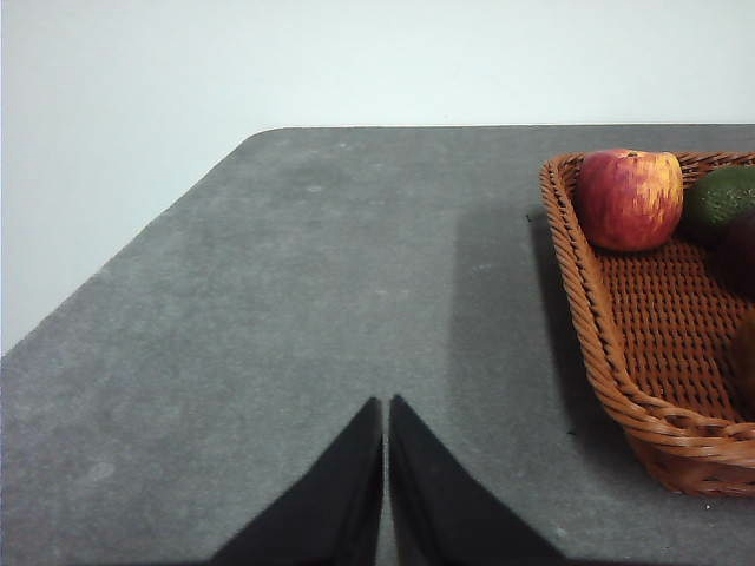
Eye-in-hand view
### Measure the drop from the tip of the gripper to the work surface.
about 0.115 metres

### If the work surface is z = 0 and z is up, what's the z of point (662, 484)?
about 0.000 metres

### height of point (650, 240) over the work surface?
about 0.031 metres

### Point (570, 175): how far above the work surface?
about 0.055 metres

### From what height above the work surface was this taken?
about 0.206 metres

